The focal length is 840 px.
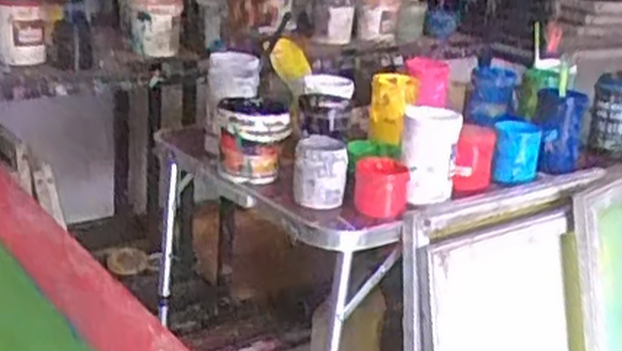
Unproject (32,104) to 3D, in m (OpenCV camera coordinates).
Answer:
(-0.586, -0.150, 1.779)

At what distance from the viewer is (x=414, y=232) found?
1.35m

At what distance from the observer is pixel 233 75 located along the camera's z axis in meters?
1.65

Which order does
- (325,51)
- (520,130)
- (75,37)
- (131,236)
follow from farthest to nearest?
1. (325,51)
2. (131,236)
3. (75,37)
4. (520,130)

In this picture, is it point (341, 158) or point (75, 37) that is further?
point (75, 37)

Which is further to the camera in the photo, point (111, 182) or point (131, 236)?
point (131, 236)

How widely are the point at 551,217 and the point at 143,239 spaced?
992 millimetres

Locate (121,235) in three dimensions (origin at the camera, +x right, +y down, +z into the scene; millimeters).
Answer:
(-456, 144, 2031)

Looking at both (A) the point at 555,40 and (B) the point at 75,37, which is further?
(A) the point at 555,40

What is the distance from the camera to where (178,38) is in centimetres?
225.0

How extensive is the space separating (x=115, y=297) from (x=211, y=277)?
1488 millimetres

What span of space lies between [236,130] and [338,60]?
118.3 cm

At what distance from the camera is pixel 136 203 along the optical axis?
5.938 feet

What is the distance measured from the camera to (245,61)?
1701 mm

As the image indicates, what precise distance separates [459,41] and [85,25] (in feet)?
4.10

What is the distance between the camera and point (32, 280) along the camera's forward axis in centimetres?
48.5

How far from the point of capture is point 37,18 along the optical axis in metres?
1.81

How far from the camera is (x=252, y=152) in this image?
145.6 centimetres

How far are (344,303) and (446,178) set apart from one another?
0.926ft

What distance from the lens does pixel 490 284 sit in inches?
59.61

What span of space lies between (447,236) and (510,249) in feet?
0.57

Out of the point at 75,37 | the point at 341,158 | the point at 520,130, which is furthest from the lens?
the point at 75,37

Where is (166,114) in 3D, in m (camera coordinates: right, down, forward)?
(-0.251, -0.106, 1.468)
